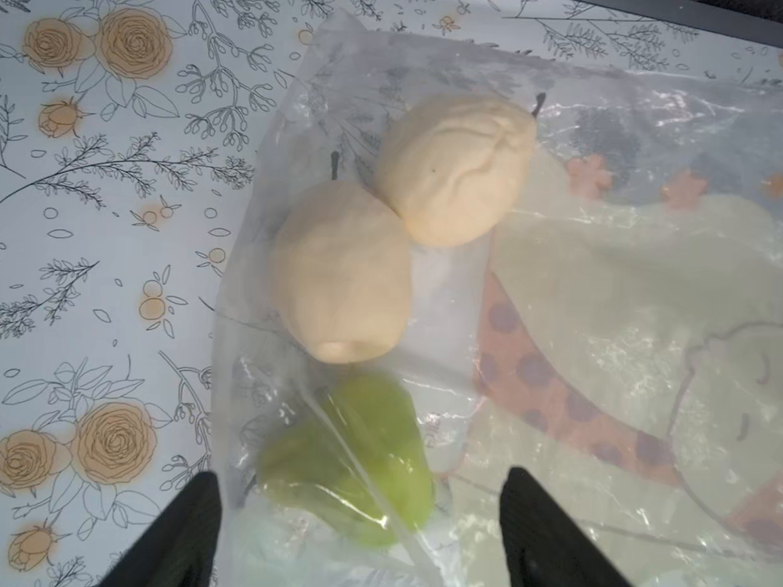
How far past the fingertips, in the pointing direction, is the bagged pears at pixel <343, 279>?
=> 94 mm
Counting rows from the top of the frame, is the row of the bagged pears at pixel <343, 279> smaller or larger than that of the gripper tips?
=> Smaller
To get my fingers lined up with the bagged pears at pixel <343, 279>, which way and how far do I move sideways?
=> Left: 5 mm
